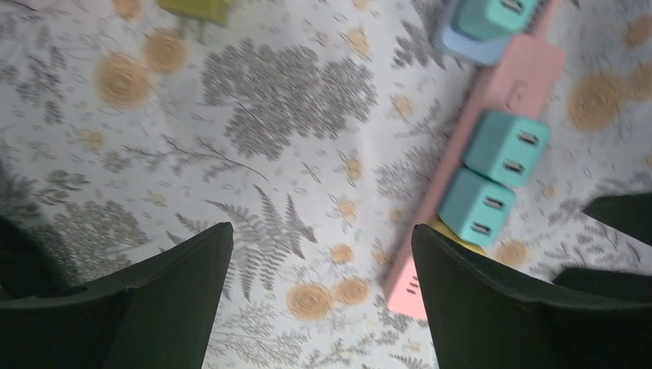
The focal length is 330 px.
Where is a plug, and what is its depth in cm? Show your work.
Pixel: (508, 142)
Endpoints: (475, 131), (538, 161)
Apparent size = sqrt((538 - 475)^2 + (161 - 131)^2) = 70 px
Real size: about 4.2 cm
Depth = focal length * real size / apparent size = 330 * 4.2 / 70 = 19.8 cm
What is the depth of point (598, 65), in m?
0.252
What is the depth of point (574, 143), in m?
0.269
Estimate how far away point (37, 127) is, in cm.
25.4
